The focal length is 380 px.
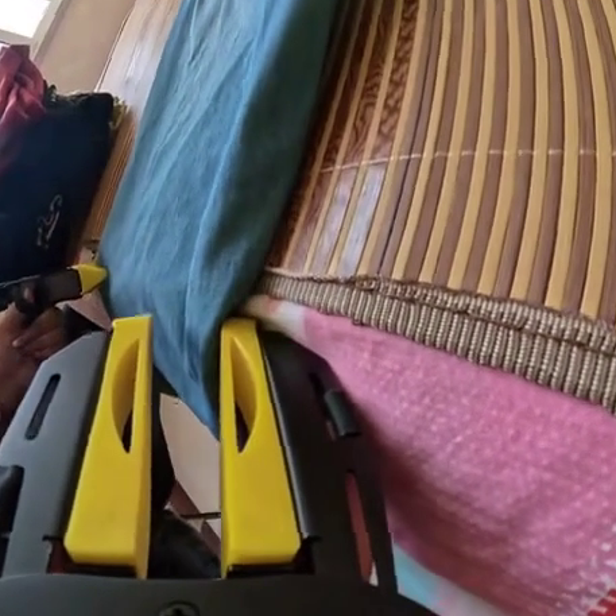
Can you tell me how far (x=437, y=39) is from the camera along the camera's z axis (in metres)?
0.12

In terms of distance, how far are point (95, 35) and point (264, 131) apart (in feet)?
5.92

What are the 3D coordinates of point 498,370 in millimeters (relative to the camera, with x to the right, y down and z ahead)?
(45, 13, 85)

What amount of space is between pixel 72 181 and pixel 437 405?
549 mm

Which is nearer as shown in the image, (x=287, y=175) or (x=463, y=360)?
(x=463, y=360)

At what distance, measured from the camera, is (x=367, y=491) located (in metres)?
0.07

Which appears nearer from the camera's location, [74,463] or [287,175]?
[74,463]

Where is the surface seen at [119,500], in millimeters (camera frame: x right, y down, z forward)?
(-33, 36, 58)

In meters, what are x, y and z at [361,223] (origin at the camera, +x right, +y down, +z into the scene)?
(0.018, -0.027, 0.123)

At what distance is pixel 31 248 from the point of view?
1.528ft

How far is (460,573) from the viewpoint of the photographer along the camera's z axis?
9.2 cm

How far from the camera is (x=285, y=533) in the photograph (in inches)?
2.45

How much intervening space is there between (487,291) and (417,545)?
2.93 inches

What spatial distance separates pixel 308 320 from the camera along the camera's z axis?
132 millimetres

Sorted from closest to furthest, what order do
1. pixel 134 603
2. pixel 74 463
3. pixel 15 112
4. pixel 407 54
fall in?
pixel 134 603 → pixel 74 463 → pixel 407 54 → pixel 15 112

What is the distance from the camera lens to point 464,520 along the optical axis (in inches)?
3.52

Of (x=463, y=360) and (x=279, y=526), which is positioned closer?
(x=279, y=526)

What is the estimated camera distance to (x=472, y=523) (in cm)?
8.8

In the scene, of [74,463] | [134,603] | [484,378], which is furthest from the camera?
[484,378]

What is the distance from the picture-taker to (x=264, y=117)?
0.14 metres

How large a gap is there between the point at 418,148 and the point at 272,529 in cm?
11.0

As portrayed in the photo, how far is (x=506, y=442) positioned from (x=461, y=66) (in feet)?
0.35

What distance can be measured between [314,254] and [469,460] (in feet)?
0.27
